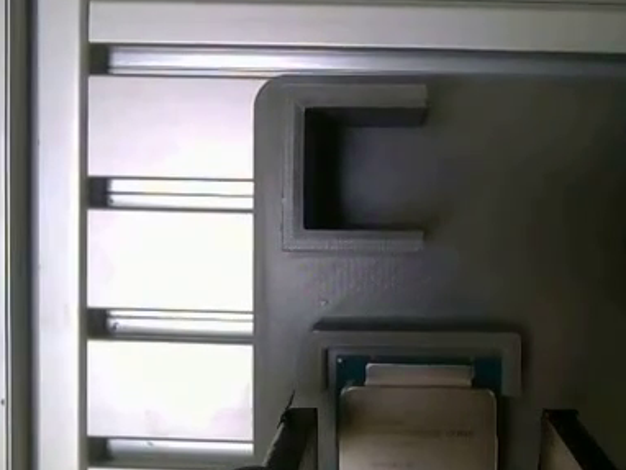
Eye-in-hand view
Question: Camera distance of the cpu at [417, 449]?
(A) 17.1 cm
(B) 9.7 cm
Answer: (A) 17.1 cm

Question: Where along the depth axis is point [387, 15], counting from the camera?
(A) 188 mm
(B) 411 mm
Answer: (A) 188 mm

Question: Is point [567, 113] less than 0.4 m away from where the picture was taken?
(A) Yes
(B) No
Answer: (A) Yes

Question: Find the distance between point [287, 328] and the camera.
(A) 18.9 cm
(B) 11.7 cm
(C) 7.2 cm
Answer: (A) 18.9 cm

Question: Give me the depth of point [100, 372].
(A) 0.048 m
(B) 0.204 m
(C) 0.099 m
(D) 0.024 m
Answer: (B) 0.204 m

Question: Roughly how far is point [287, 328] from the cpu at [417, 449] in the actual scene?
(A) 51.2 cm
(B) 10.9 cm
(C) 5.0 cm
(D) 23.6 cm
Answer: (C) 5.0 cm

